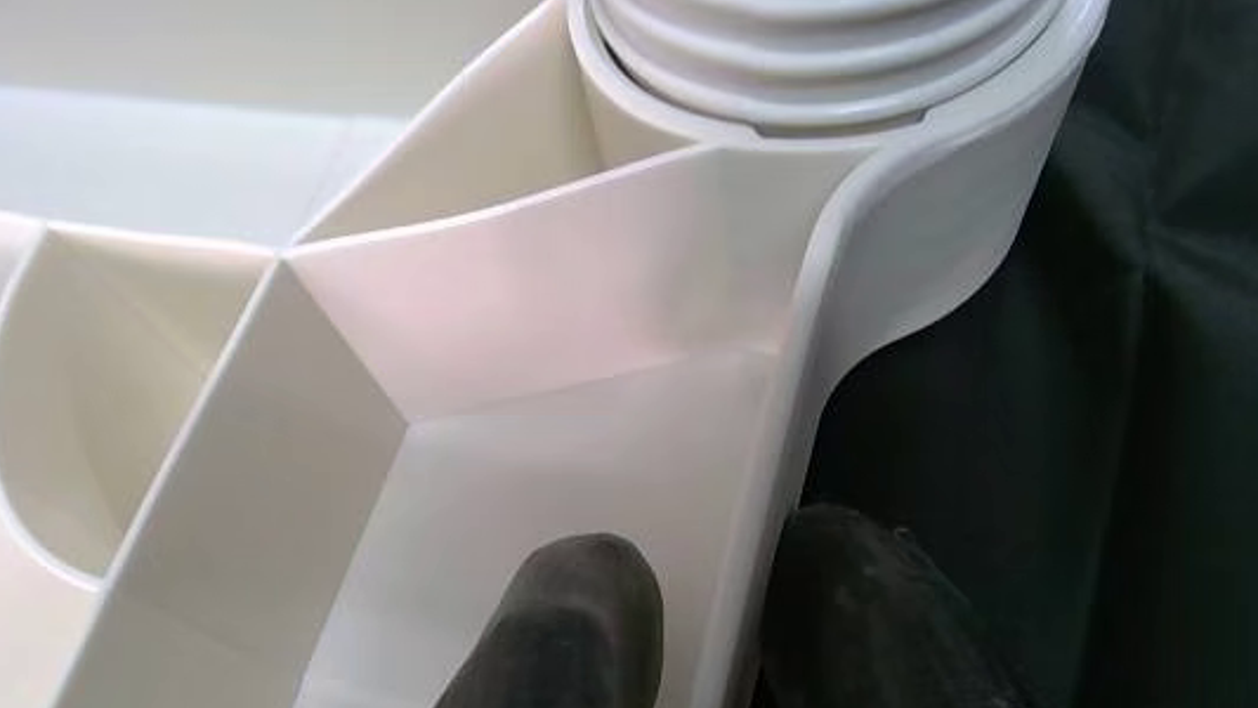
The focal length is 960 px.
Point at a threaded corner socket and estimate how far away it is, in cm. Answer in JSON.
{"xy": [839, 22], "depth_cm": 8.9}
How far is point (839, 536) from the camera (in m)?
0.09
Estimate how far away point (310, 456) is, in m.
0.13
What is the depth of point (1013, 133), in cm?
9.7
